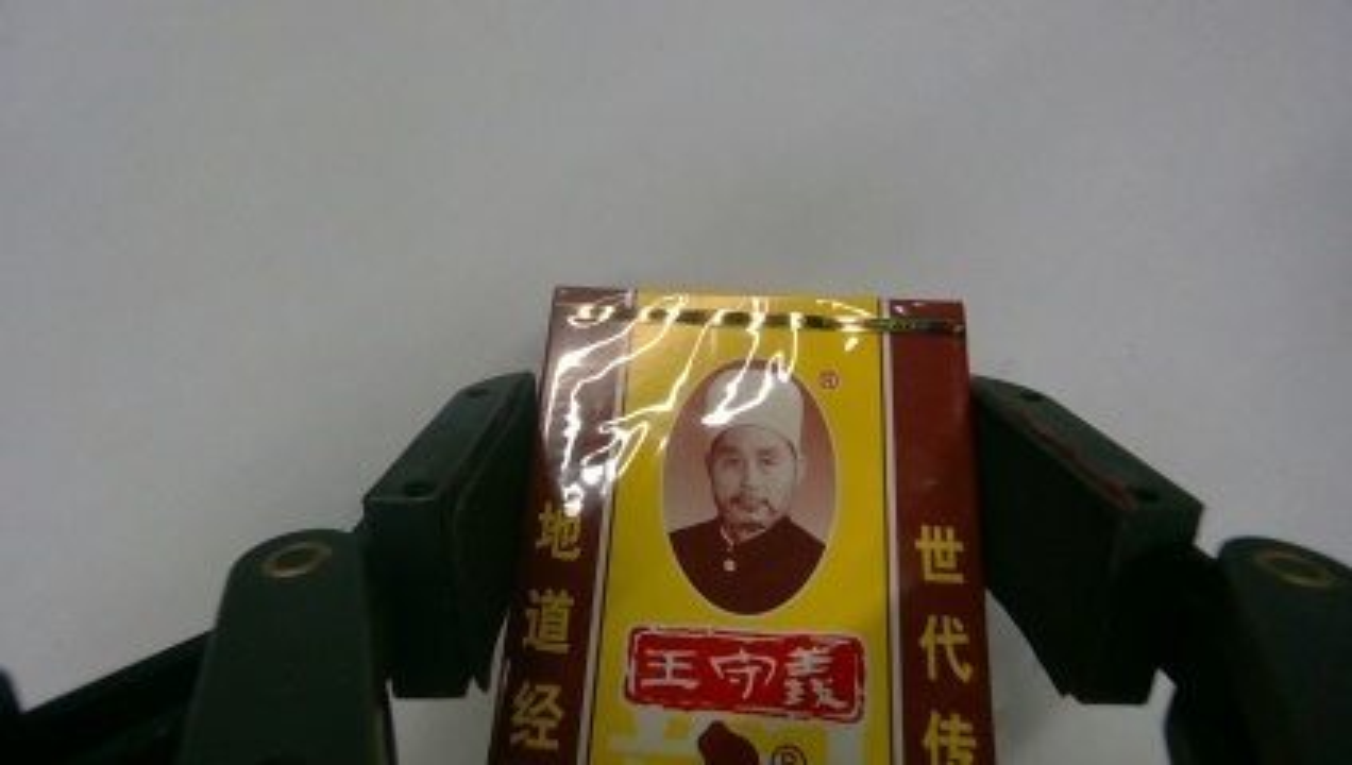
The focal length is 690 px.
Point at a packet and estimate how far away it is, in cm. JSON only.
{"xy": [747, 613], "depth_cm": 8.4}
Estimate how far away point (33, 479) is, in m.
0.121
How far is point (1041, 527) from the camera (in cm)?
7.4
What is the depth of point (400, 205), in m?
0.136
